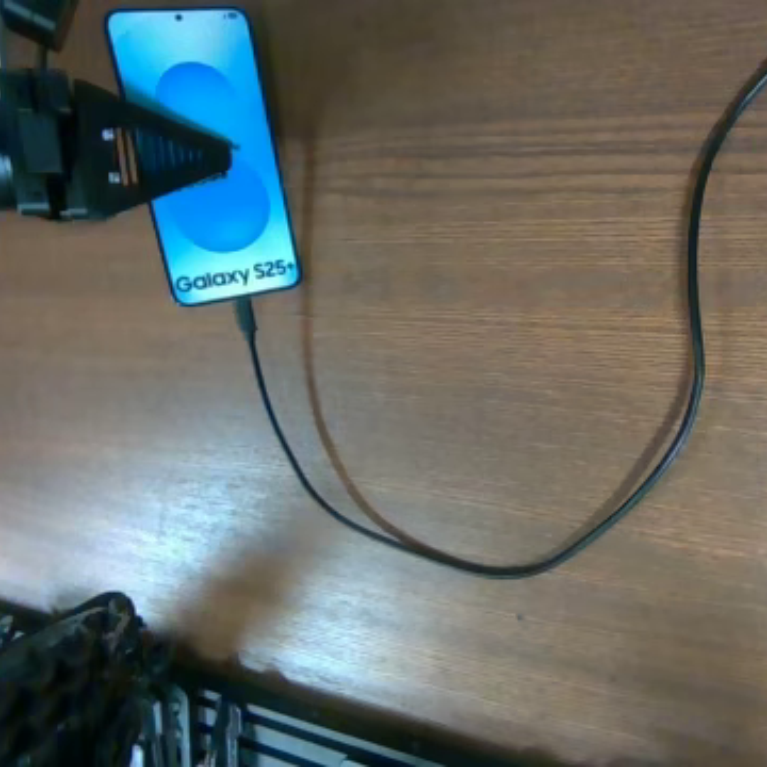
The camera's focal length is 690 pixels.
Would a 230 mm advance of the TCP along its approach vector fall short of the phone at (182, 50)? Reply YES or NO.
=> YES
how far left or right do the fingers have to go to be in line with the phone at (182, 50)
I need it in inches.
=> Left 6.4 in
